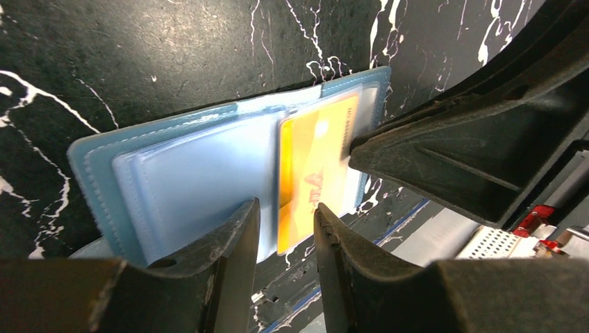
Looking at a see-through print of this image from the printed side, is the wallet seen at x=170, y=171 to the right or left of the orange credit card seen at x=315, y=133?
Answer: left
If this picture were rotated 180 degrees, would the wallet seen at x=170, y=171 end up to the left or right of the orange credit card seen at x=315, y=133?
Answer: right
